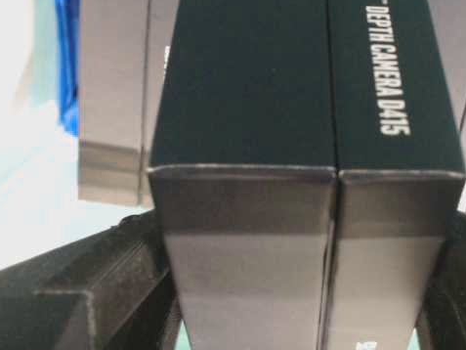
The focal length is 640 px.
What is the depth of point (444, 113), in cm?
10.0
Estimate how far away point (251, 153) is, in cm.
9.0
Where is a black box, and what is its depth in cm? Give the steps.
Location: (242, 168)
Endpoints: (148, 171), (334, 171)
Size in the image = 334 − 148 = 186 px
True size ≈ 2.6 cm
Depth = focal length × true size ÷ size in the image = 640 × 2.6 ÷ 186 = 8.9 cm
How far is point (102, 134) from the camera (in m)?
0.310
